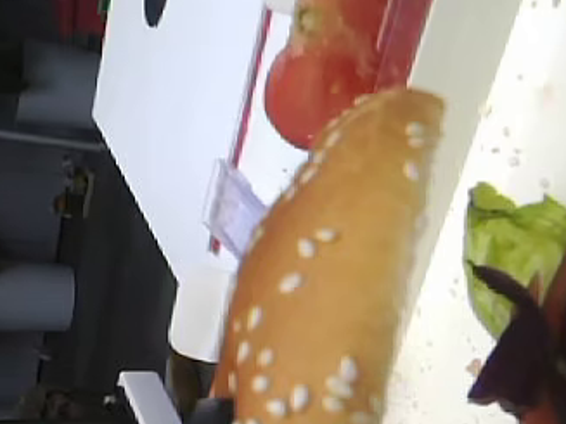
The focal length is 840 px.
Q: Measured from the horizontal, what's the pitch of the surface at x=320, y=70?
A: 87°
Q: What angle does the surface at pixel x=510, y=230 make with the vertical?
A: 66°
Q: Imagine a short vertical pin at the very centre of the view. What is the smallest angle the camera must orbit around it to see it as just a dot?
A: 66°
